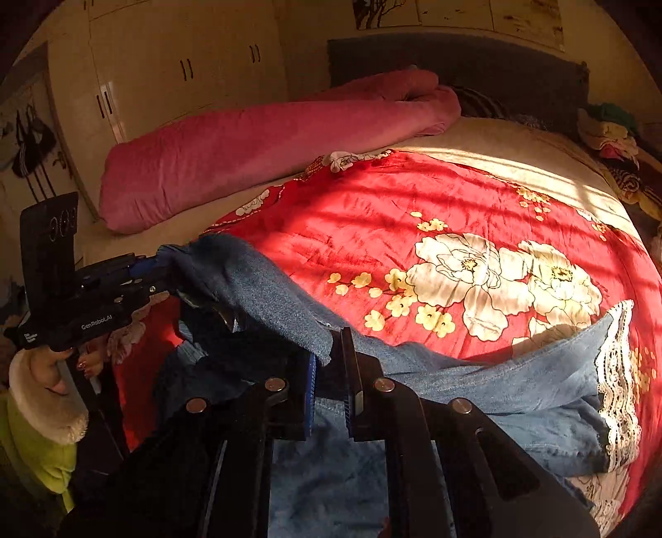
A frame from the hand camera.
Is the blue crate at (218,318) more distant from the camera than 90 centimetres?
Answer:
Blue crate not found
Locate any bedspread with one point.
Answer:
(414,199)
